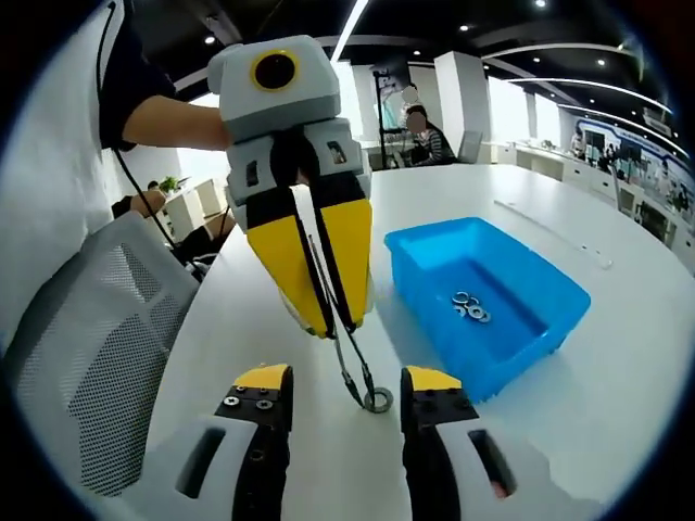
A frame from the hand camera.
Give the range difference of the spot at pixel (348,111) relative to the spot at pixel (471,161). Measure in cm. Reply in plain English. -> By about 176.5 cm.
Depth estimate for the small steel washer at (379,401), please. Measure in cm. Reply in plain English. -> Roughly 13.1 cm.
hey which is further back, the spot at pixel (409,164) or the blue plastic container at (510,364)
Reply in plain English. -> the spot at pixel (409,164)
Tell me how far it is between the blue plastic container at (510,364) and the small steel washer at (379,401). Measure in cm. Reply in plain English. -> Somewhere around 8.6 cm.
Camera-to-spot at pixel (444,415) range? Measure in cm. Reply in plain English. -> Roughly 6.5 cm from the viewpoint.
Which object lies further away from the lens, the spot at pixel (193,394) or the spot at pixel (446,200)? Reply in plain English. -> The spot at pixel (446,200) is farther.
